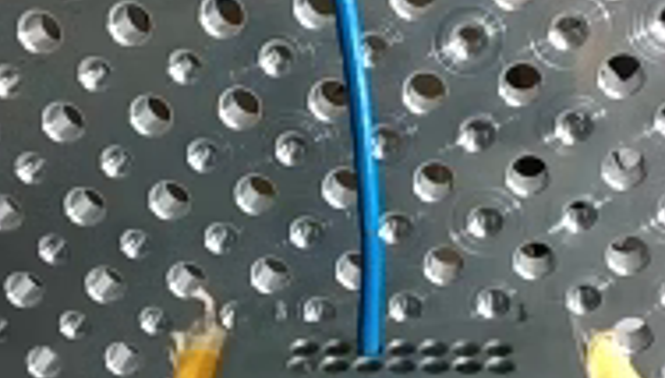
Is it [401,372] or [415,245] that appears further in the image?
[415,245]

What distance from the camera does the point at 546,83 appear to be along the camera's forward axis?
21.7 centimetres

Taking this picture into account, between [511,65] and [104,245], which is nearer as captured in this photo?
[511,65]

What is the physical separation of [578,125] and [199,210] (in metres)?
0.086

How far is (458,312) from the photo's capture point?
24.0cm

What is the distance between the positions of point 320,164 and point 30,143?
0.065 m

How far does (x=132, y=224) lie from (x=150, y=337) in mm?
29

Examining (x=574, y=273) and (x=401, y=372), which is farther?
(x=574, y=273)

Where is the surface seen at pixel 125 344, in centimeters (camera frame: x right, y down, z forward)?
(-5.0, 3.8, 25.8)

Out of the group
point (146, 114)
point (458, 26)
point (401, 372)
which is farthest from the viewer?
point (146, 114)

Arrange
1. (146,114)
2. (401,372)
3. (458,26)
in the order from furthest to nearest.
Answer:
(146,114) > (458,26) > (401,372)

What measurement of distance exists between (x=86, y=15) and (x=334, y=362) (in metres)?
0.135

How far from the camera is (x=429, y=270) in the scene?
23.9 centimetres

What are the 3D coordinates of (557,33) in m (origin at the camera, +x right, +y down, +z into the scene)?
(0.045, -0.031, 0.213)

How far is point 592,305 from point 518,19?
67 millimetres

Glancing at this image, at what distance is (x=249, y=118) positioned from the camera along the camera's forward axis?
0.231 metres

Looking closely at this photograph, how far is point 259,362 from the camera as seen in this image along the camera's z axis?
0.118 m

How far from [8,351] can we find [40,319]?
1.3 cm

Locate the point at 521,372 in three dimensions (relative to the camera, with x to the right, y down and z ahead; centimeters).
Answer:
(2.0, 2.0, 11.3)

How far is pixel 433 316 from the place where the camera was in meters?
0.241

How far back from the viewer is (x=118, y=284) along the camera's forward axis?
0.837 feet

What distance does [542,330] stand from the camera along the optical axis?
120 mm

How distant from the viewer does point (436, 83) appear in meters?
0.225
